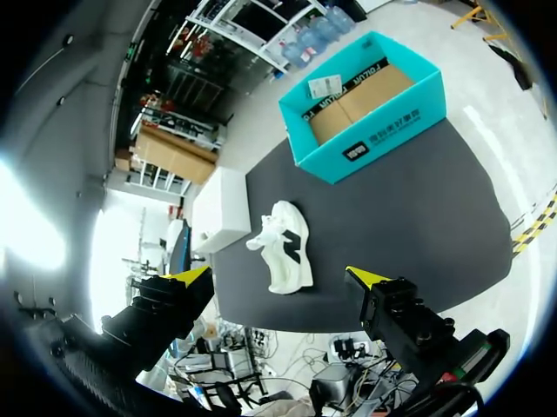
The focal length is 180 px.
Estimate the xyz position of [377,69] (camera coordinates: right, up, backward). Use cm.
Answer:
(32.0, 44.5, -42.0)

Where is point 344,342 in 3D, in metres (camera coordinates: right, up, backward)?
(0.410, -0.879, -0.878)

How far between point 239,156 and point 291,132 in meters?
2.396

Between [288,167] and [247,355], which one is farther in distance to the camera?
[247,355]

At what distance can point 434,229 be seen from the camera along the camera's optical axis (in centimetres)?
28.8

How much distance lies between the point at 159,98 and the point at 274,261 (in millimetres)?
3765

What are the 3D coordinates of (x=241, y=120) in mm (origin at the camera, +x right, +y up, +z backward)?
(-689, 1522, -3014)

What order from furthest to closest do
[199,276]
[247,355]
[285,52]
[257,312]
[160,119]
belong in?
[160,119] → [285,52] → [247,355] → [257,312] → [199,276]

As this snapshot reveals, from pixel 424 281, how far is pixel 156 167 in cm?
506.3

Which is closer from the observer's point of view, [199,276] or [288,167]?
[199,276]

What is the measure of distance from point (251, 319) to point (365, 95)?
939 mm

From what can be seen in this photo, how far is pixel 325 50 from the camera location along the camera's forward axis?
1769mm

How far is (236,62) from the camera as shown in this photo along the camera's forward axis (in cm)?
283.5

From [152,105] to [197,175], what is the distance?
1.770 meters

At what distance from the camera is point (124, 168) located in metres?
3.593

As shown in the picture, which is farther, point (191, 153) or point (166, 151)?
point (191, 153)

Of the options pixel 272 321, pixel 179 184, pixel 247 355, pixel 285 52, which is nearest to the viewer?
pixel 272 321

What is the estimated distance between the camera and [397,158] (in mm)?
381

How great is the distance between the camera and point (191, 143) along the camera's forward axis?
315.5 centimetres

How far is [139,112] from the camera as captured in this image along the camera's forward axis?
2306 mm

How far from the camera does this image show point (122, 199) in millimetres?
3510

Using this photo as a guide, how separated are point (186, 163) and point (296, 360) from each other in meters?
3.608

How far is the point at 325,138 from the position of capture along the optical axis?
1.827 feet
